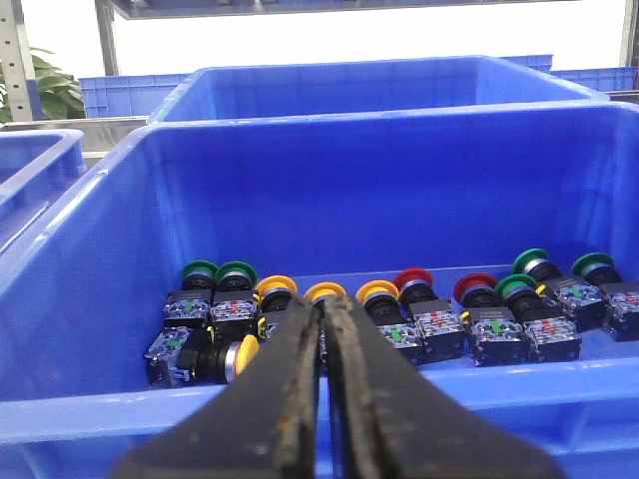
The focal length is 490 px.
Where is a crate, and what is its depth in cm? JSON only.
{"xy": [283, 90], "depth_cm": 69.4}
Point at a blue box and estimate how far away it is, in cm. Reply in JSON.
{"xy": [353, 199], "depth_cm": 44.8}
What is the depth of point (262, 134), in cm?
41.8
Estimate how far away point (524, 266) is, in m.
0.444
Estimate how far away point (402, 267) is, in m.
0.484
